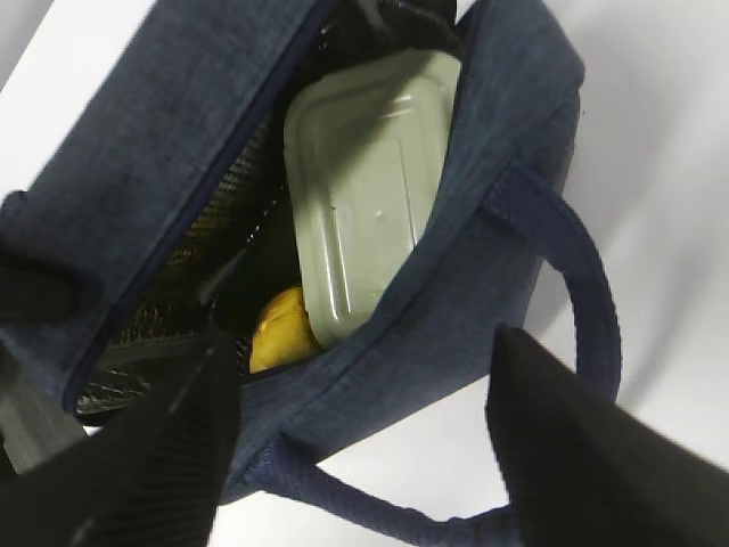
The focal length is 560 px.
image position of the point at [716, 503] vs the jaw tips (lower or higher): Lower.
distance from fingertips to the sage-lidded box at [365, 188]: 15.8 cm.
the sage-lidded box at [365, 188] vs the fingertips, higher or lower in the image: Higher.
